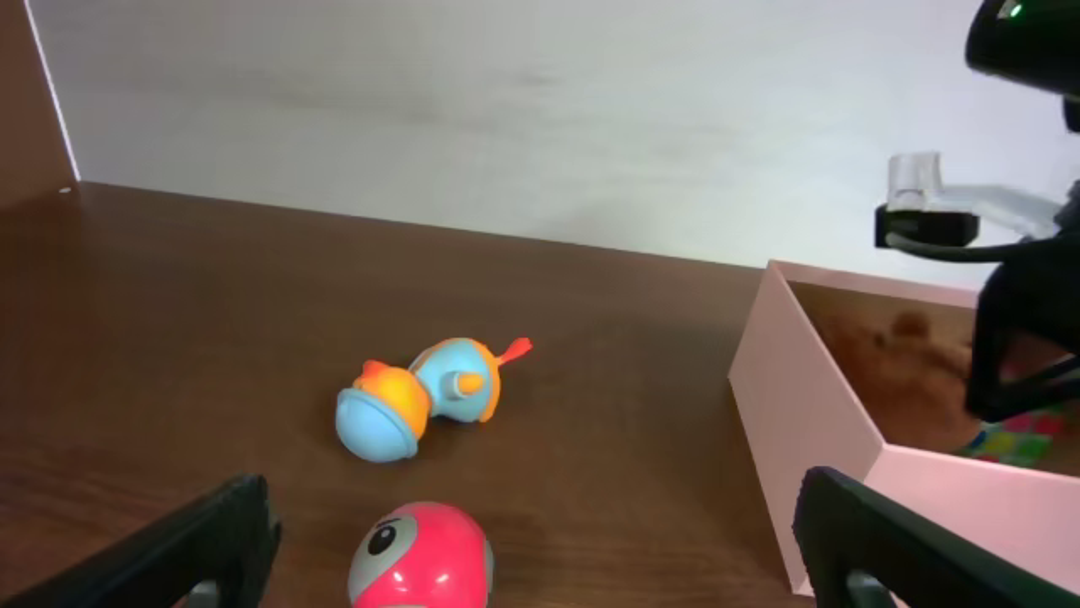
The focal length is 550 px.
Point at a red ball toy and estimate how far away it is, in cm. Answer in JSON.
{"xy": [421, 559], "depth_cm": 21.2}
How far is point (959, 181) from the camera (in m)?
0.570
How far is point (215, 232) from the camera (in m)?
0.557
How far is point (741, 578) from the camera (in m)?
0.281
